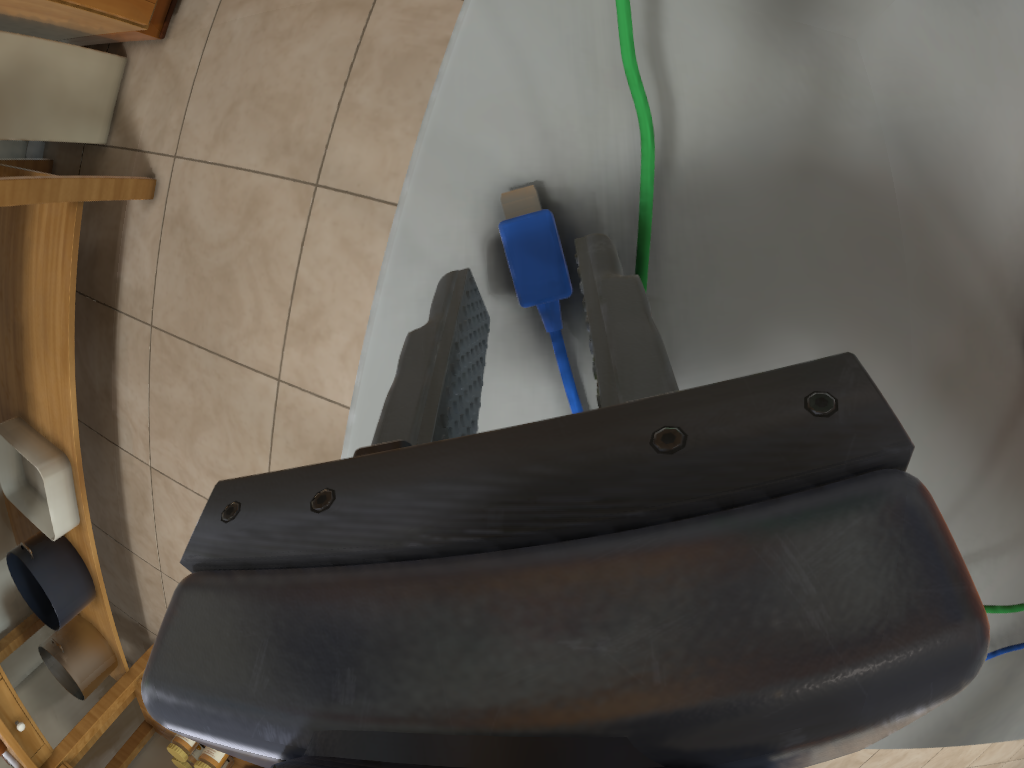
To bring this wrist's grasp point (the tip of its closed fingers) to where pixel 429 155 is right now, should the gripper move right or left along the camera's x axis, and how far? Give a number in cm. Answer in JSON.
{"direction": "left", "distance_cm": 3.5}

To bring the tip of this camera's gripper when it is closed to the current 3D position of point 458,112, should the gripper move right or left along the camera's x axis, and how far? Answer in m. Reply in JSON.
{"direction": "left", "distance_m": 0.024}

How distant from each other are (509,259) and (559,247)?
0.02m

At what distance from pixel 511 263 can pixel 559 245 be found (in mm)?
17

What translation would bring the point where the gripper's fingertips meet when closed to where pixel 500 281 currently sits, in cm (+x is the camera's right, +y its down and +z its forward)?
(-1.0, -0.4, 2.2)

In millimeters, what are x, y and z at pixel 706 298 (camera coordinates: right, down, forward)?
(67, -29, 165)

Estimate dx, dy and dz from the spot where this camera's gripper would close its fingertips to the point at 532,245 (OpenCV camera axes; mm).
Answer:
(1, -13, 7)

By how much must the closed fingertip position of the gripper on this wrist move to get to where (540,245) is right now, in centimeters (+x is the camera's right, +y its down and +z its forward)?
(0.4, -1.3, 0.7)

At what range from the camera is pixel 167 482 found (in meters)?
1.28

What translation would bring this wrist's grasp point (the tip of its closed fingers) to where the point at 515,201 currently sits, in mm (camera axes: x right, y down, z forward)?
(-4, -28, 6)

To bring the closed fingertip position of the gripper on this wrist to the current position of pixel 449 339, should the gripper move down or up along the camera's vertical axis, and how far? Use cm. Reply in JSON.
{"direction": "down", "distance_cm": 2.1}

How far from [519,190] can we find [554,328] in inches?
1.87

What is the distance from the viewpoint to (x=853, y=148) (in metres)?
0.14

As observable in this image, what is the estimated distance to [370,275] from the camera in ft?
3.31

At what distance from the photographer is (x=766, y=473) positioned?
0.05 meters

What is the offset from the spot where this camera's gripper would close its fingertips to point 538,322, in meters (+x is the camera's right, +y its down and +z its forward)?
(0.004, 0.010, 0.024)

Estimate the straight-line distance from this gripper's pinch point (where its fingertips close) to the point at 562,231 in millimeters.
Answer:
27

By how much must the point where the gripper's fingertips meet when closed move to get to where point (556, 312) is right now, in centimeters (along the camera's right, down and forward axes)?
(0.9, 0.8, 1.4)

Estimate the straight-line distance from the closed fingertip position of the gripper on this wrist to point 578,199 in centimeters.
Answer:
3.6

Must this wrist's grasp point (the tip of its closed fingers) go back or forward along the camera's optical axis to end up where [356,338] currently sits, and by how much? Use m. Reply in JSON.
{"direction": "forward", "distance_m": 0.900}
